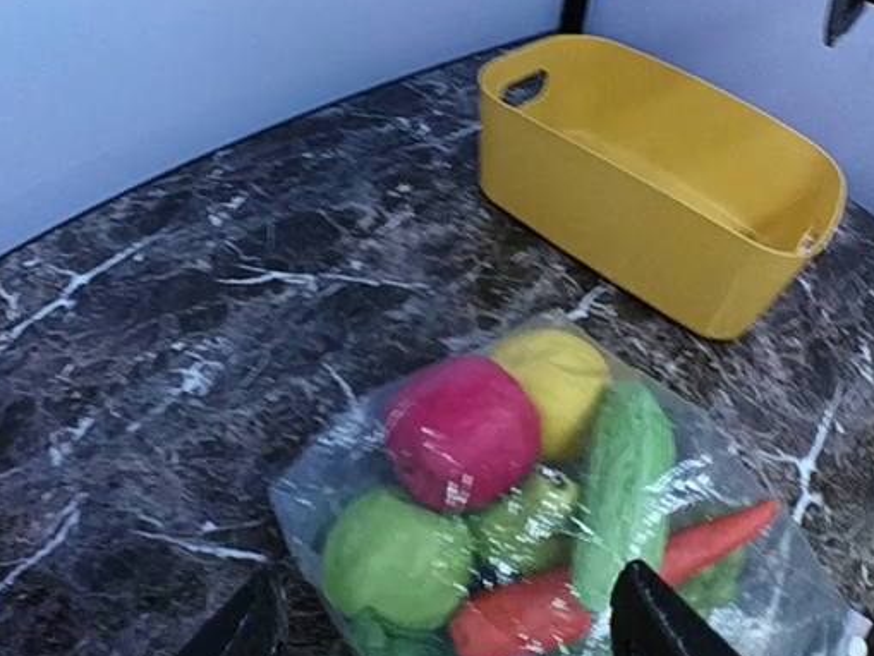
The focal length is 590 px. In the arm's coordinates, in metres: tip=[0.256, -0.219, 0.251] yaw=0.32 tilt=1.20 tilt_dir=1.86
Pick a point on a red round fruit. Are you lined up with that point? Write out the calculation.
Red round fruit: pixel (462, 426)
Where the gripper would land, going straight down: below the picture
Offset right in the picture ~ 0.016 m
Offset up in the picture ~ 0.113 m
Picture right, in the arm's axes = (cos(yaw), sin(yaw)) = (cos(0.32), sin(0.32)) = (0.949, 0.315)
Picture up, in the arm's axes = (-sin(yaw), cos(yaw)) = (-0.315, 0.949)
Move = offset right * picture right + offset up * picture up = 0.016 * (0.949, 0.315) + 0.113 * (-0.315, 0.949) = (-0.020, 0.112) m
Goal = tip + move = (0.256, -0.219) + (-0.020, 0.112) = (0.236, -0.107) m
Distance to move = sqrt((-0.020)**2 + 0.112**2) = 0.114 m
Lined up (within 0.02 m)? 0.114 >= 0.02, so no
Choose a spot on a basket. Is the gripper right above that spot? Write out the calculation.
Basket: pixel (703, 222)
Where the gripper would land, going straight down: below the picture
Offset right in the picture ~ 0.182 m
Offset up in the picture ~ 0.262 m
Picture right, in the arm's axes = (cos(yaw), sin(yaw)) = (cos(0.32), sin(0.32)) = (0.949, 0.315)
Picture up, in the arm's axes = (-sin(yaw), cos(yaw)) = (-0.315, 0.949)
Move = offset right * picture right + offset up * picture up = 0.182 * (0.949, 0.315) + 0.262 * (-0.315, 0.949) = (0.090, 0.306) m
Goal = tip + move = (0.256, -0.219) + (0.090, 0.306) = (0.346, 0.087) m
Distance to move = sqrt(0.090**2 + 0.306**2) = 0.319 m
Lined up (within 0.02 m)? 0.319 >= 0.02, so no
